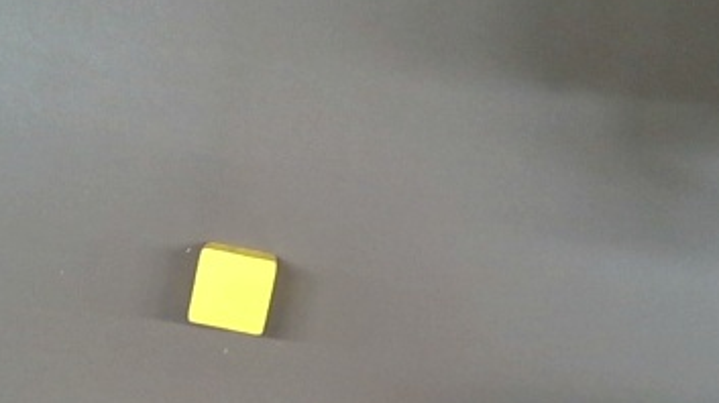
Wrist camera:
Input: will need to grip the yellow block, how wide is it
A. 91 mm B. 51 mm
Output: B. 51 mm
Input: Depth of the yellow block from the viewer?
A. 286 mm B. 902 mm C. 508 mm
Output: C. 508 mm
